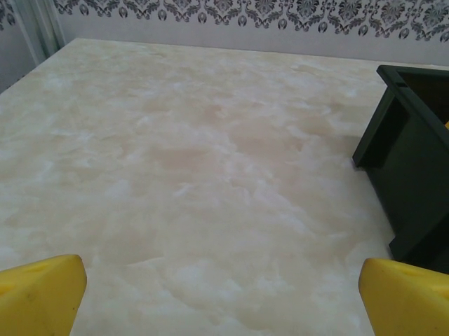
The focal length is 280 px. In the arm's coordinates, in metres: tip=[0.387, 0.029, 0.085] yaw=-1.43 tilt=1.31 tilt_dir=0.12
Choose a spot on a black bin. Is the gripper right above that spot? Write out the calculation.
Black bin: at (403, 148)
Where the gripper would land: below the picture
Error right in the picture: about 0.127 m
Error up in the picture: about 0.105 m
Picture right, in the arm's axes = (cos(yaw), sin(yaw)) = (cos(-1.43), sin(-1.43)) = (0.140, -0.990)
Picture up, in the arm's axes = (-sin(yaw), cos(yaw)) = (0.990, 0.140)
Move = error right * picture right + error up * picture up = 0.127 * (0.140, -0.990) + 0.105 * (0.990, 0.140) = (0.122, -0.111) m
New position = tip + move = (0.387, 0.029) + (0.122, -0.111) = (0.509, -0.082) m
Length of the move = sqrt(0.122^2 + (-0.111)^2) = 0.165 m
Lined up (within 0.02 m)? 0.165 >= 0.02, so no
